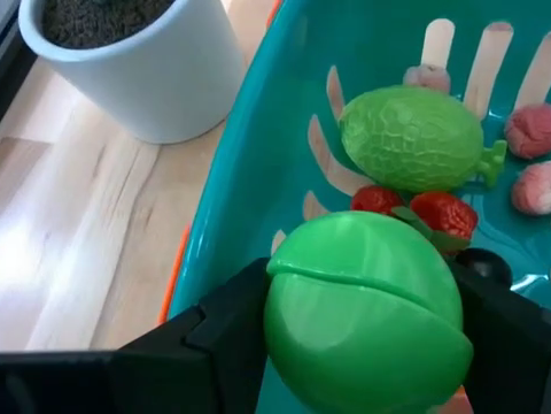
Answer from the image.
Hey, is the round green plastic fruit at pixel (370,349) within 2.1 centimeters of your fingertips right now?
no

